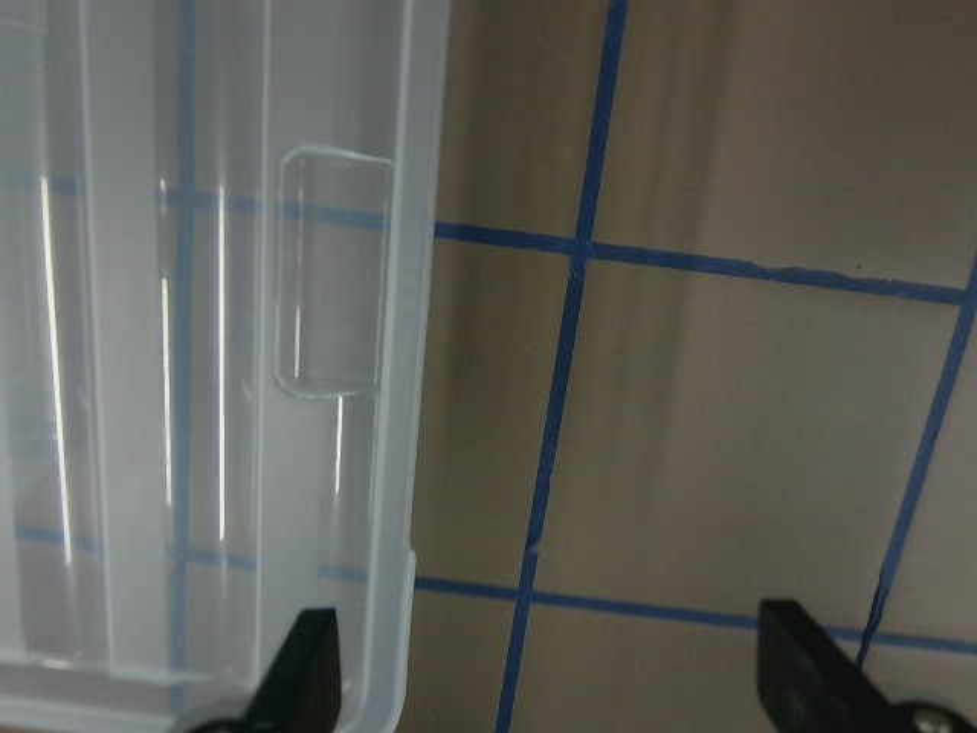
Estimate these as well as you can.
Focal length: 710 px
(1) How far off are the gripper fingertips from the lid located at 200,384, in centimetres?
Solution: Roughly 35.7 centimetres.
